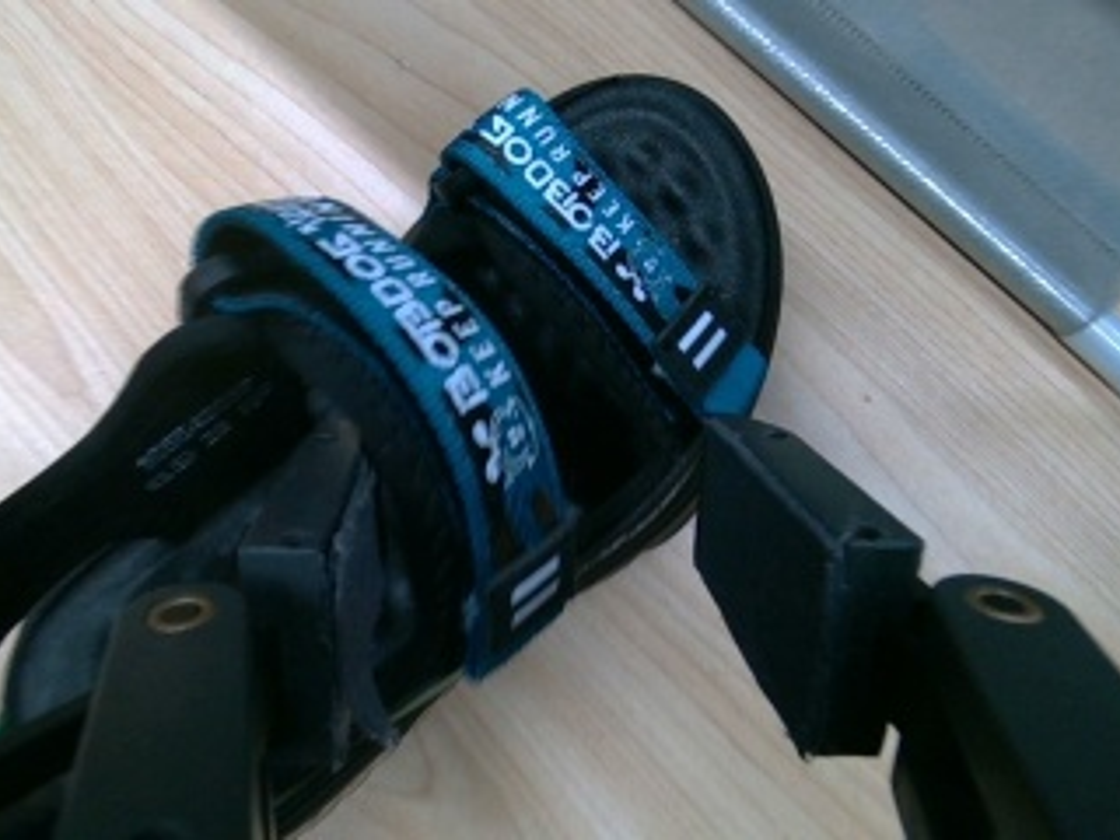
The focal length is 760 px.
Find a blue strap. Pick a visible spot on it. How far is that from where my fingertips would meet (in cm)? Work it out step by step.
Where the fingertips would meet: at (538, 464), depth ~ 11.2 cm
Blue strap: at (523, 155), depth ~ 11.5 cm
Forward = object depth - fingertip depth = 11.5 - 11.2 = 0.3 cm
Right of the fingertips ~ -0.2 cm
Down from the fingertips ~ -4.6 cm
Straight-line distance = sqrt(forward**2 + right**2 + down**2) = sqrt(0.3**2 + (-0.2)**2 + (-4.6)**2) = 4.6 cm
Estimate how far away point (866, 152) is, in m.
0.190
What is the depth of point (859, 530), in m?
0.071
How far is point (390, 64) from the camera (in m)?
0.192
